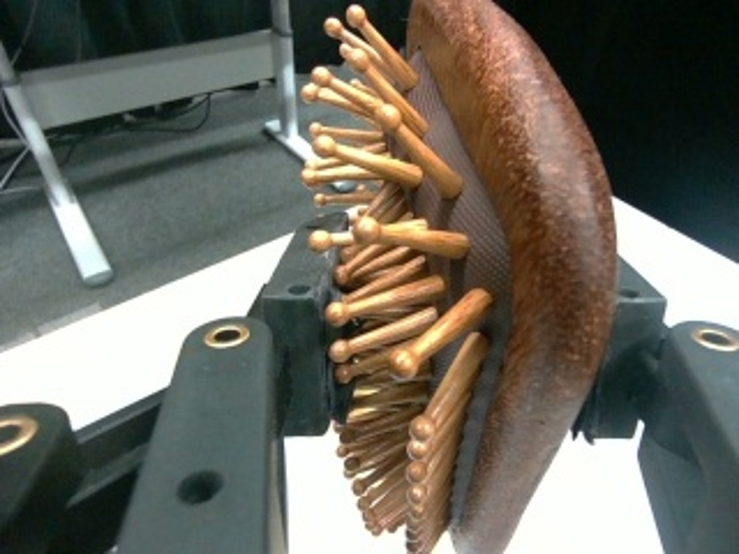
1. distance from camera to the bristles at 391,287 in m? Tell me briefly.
I'd estimate 0.091 m.
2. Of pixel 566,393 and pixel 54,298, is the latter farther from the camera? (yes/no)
Yes
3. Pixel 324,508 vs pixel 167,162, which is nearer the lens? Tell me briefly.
Should be pixel 324,508.
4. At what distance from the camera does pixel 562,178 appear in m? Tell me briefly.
0.061 m from the camera.
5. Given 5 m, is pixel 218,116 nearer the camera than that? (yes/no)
Yes
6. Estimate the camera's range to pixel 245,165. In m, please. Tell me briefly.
The depth is 1.768 m.
